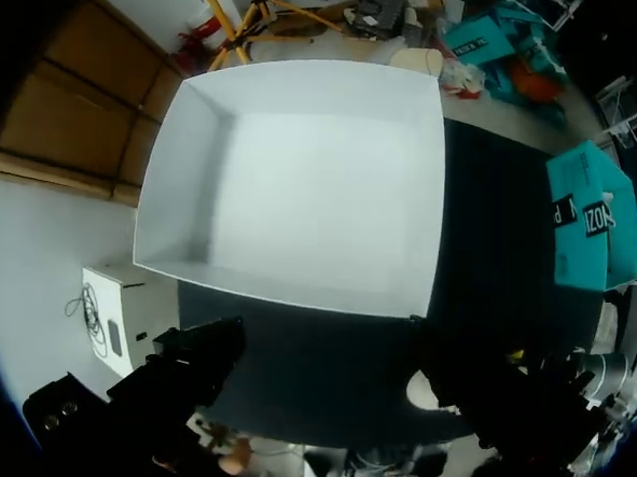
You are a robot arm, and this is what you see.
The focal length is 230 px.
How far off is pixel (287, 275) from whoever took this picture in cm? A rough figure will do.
approximately 36 cm

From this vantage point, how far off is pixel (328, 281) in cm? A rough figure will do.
approximately 35 cm

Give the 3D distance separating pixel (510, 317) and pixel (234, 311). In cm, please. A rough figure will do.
approximately 52 cm

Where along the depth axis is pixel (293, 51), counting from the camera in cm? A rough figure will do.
approximately 121 cm

